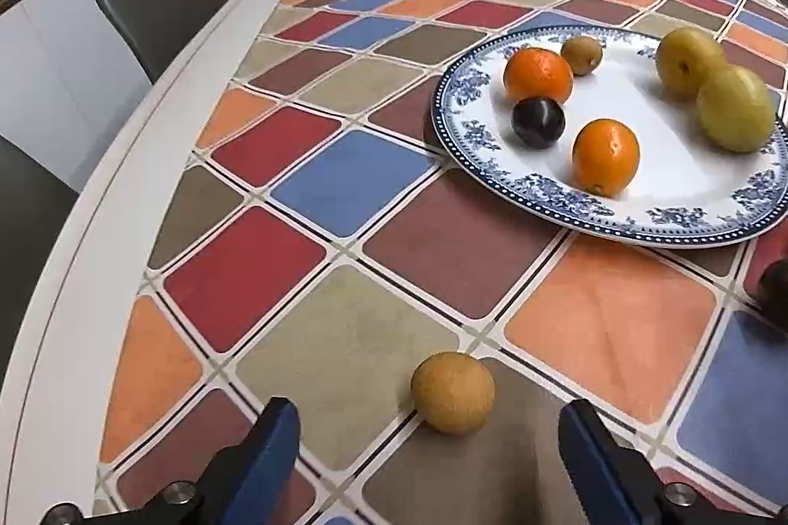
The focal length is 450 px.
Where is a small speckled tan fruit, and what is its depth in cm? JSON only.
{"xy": [454, 391], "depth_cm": 13.2}
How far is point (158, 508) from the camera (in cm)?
6.5
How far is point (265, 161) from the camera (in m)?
0.25
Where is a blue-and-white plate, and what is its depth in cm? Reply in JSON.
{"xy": [693, 194], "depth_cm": 18.6}
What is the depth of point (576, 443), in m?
0.10
